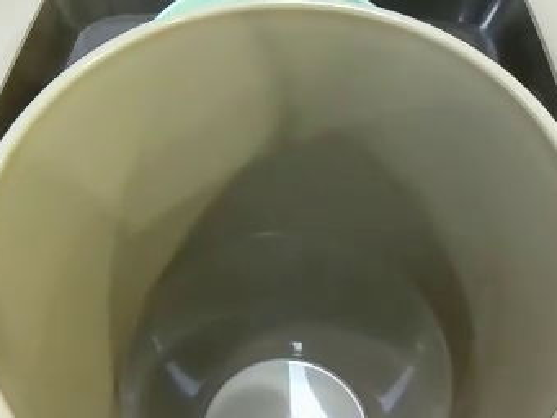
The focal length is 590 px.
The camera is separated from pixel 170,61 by 5 inches.
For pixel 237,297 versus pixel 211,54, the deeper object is pixel 237,297.
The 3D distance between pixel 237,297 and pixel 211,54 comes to 3 inches.
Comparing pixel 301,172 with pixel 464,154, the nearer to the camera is pixel 464,154.
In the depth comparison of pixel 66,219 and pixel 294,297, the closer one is pixel 66,219.
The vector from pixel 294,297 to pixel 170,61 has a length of 3 inches.
